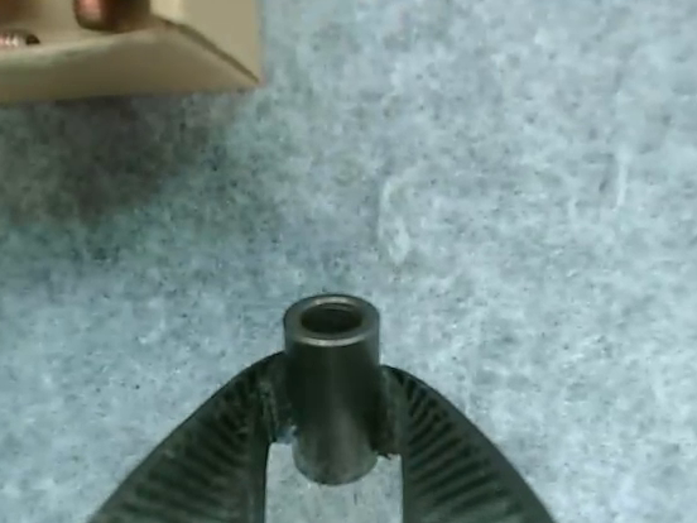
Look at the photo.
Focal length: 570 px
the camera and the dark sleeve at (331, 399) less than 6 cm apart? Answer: No
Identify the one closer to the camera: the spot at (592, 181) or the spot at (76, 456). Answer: spot at (592, 181)
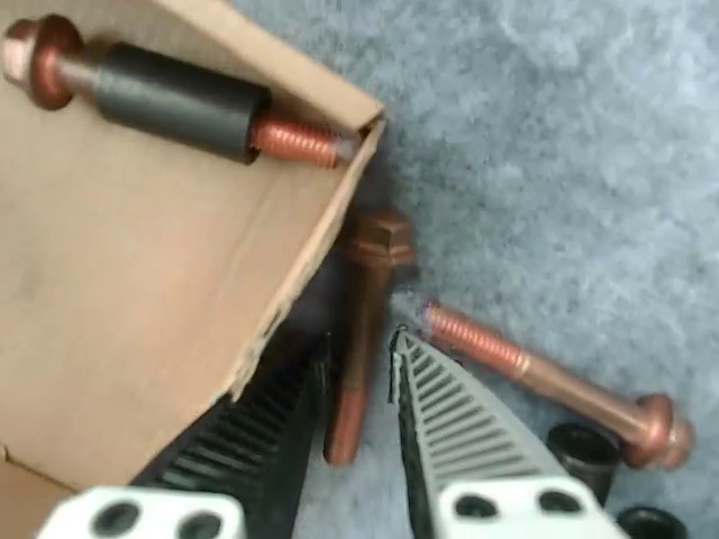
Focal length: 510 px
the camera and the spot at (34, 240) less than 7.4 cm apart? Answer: No
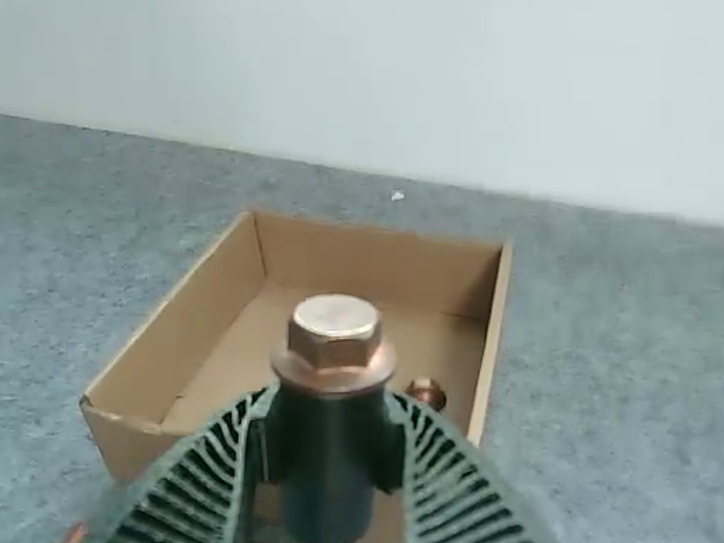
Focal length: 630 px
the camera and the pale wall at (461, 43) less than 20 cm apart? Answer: No
